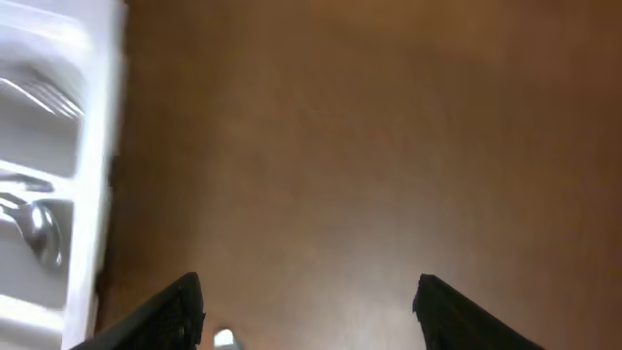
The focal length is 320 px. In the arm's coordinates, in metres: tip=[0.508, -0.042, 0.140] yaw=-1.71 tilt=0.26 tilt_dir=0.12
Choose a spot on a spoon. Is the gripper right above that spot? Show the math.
Spoon: at (31, 215)
Spot straight below the gripper: (322, 186)
Error right in the image ≈ -0.248 m
Error up in the image ≈ -0.033 m
Image right, in the arm's axes = (cos(yaw), sin(yaw)) = (cos(-1.71), sin(-1.71)) = (-0.139, -0.990)
Image up, in the arm's axes = (-sin(yaw), cos(yaw)) = (0.990, -0.139)
Move = error right × image right + error up × image up = -0.248 × (-0.139, -0.990) + (-0.033) × (0.990, -0.139) = (0.002, 0.250) m
New position = tip + move = (0.508, -0.042) + (0.002, 0.250) = (0.510, 0.208) m
Distance to move = √(0.002² + 0.250²) = 0.250 m
Lined up (within 0.02 m)? 0.250 ≥ 0.02, so no
